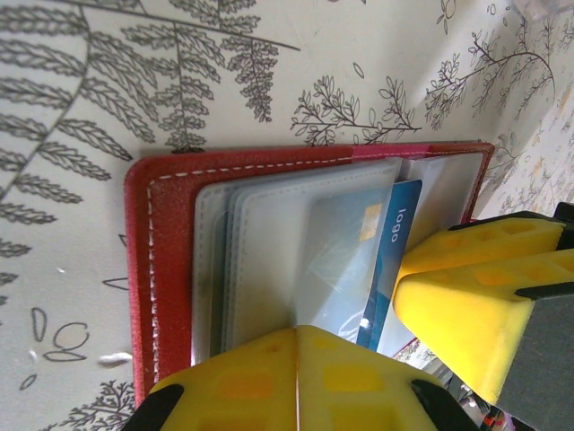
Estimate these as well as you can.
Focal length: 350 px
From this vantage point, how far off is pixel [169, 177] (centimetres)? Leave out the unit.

6.2

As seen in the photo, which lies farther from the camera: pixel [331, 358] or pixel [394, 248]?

pixel [394, 248]

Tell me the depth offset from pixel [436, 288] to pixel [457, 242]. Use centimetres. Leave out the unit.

2.7

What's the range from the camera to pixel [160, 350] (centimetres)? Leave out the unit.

7.4

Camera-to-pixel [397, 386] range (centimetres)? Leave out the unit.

6.1

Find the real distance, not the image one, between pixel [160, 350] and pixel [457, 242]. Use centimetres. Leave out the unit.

11.2

